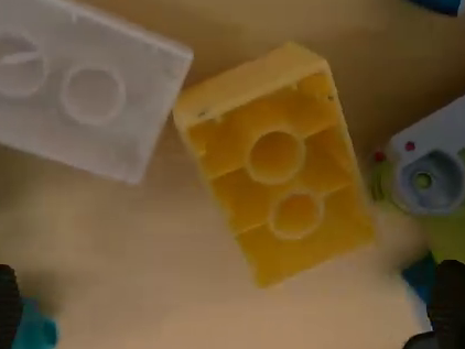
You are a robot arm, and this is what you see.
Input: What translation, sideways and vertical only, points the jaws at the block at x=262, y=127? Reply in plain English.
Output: The lateral and vertical move bringing the gripper in line with the block at x=262, y=127 is 8 mm right and 34 mm up.
